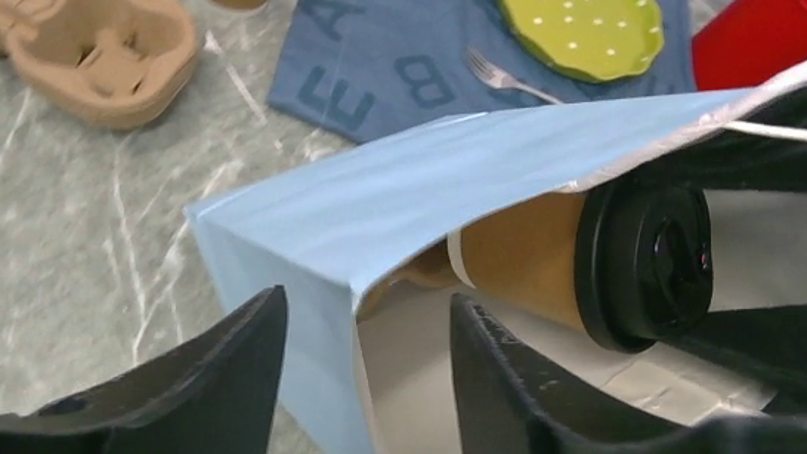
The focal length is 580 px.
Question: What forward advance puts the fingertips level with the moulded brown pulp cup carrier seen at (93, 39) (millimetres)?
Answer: That'd be 299 millimeters.

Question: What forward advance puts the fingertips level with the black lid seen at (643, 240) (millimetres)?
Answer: That'd be 58 millimeters.

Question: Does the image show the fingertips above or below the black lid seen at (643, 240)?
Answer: The fingertips appear below the black lid seen at (643, 240) in the image.

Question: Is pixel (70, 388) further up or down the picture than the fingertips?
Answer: In the picture, pixel (70, 388) appears further down.

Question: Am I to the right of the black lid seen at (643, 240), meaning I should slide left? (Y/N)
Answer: N

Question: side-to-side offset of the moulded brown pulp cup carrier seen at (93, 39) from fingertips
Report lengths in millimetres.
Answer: Best guess: 218 millimeters to the left.

